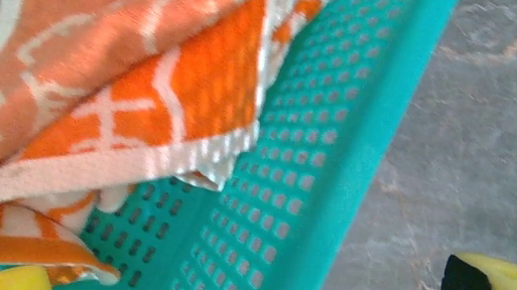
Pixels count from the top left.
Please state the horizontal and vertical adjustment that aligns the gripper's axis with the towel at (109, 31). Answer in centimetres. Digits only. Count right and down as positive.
(-5.8, -3.6)
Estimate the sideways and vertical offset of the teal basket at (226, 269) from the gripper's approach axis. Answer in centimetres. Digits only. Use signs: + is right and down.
(-0.8, 5.9)
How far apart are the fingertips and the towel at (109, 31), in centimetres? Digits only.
12.0
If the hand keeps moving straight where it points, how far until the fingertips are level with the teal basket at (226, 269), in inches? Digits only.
2.4
